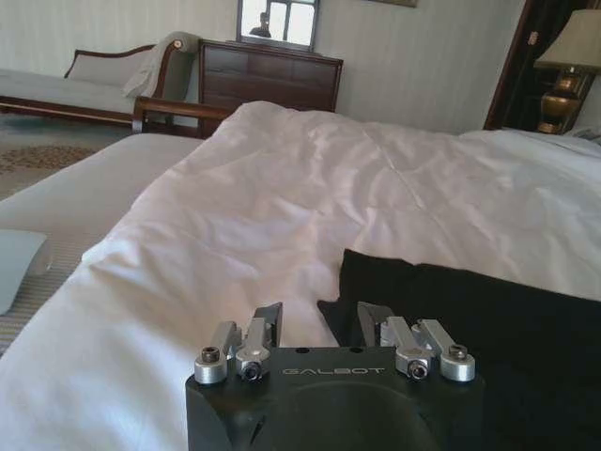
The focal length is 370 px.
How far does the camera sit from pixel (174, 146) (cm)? Approximately 150.6 centimetres.
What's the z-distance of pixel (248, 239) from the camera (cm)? Approximately 47.8 centimetres.
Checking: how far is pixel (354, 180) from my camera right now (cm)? Approximately 76.4 centimetres.
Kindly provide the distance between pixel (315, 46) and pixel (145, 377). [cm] Approximately 358.8 centimetres.
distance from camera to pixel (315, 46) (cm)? Approximately 336.3 centimetres.
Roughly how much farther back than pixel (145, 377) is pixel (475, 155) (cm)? Approximately 102.8 centimetres.
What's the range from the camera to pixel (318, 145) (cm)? Approximately 106.4 centimetres.
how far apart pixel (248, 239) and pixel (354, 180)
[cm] Approximately 35.5 centimetres.
